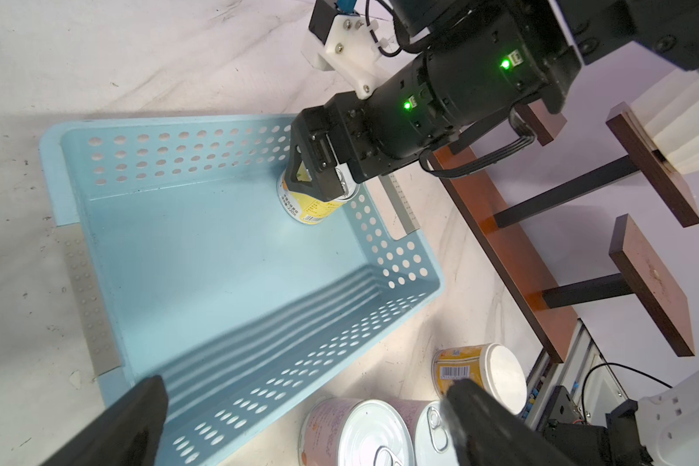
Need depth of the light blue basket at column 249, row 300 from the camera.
The depth is 28.4 centimetres.
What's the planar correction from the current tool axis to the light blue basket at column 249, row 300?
Move 5.9 centimetres left and 9.8 centimetres down.
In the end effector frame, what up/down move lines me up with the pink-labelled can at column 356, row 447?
It's 15.2 centimetres down.
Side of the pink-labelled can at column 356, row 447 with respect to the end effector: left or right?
For the pink-labelled can at column 356, row 447, it's right.
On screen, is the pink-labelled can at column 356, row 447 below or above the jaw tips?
The pink-labelled can at column 356, row 447 appears below the jaw tips in the photo.
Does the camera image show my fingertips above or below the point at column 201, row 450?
In the camera image, the fingertips are above the point at column 201, row 450.
